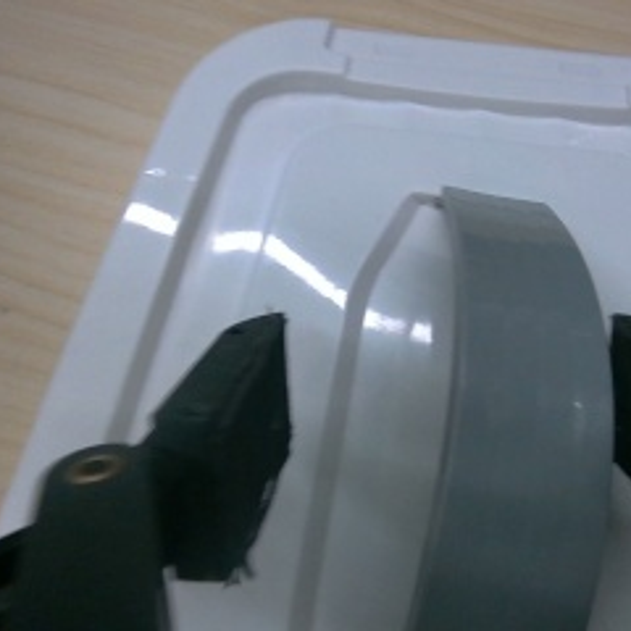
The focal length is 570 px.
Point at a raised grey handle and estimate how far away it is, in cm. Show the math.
Pixel: (514, 395)
Edge pixels: (449, 410), (609, 421)
Size in pixels = √((609 − 449)² + (421 − 410)²) = 160 px
Physical size ≈ 2.2 cm
Depth = focal length × physical size ÷ size in pixels = 570 × 2.2 ÷ 160 = 7.8 cm
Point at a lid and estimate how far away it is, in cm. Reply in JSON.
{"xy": [237, 169], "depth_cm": 15.8}
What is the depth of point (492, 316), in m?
0.092
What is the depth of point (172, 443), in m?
0.064
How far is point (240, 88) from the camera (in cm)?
16.2
